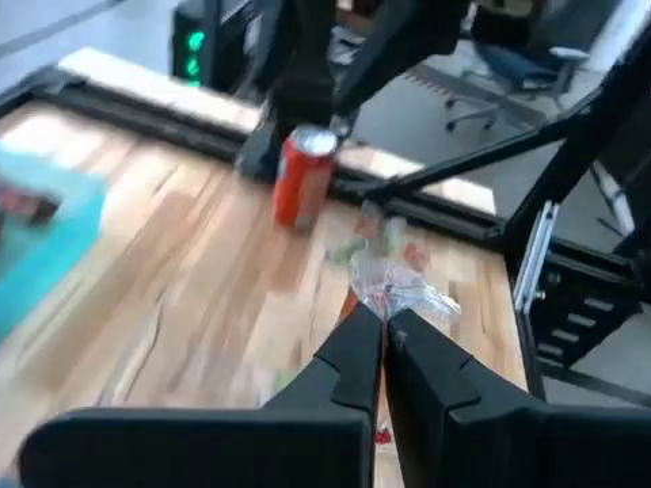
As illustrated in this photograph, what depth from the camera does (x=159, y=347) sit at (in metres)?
0.421

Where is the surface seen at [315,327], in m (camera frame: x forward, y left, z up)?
(0.482, 0.011, -0.091)

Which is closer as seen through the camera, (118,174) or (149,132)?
(118,174)

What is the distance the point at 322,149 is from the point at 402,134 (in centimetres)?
242.7

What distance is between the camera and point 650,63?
1.496ft

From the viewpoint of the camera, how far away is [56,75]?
2.183ft

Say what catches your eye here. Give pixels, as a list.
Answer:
- crinkled clear wrapper (398, 288)

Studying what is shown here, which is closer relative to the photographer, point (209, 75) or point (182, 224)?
point (182, 224)

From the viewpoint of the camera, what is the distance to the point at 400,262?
0.590m

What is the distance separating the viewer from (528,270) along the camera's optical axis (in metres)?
0.593

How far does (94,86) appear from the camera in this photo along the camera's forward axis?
675mm

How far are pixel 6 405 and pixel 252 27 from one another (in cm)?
231.8

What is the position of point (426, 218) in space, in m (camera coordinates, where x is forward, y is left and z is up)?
(0.656, -0.152, 0.038)

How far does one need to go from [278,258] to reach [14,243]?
27.5 centimetres

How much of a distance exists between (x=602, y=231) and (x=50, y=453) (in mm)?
3128

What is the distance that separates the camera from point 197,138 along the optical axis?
0.655m

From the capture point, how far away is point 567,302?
0.684 meters

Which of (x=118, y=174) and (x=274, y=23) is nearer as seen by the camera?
(x=274, y=23)
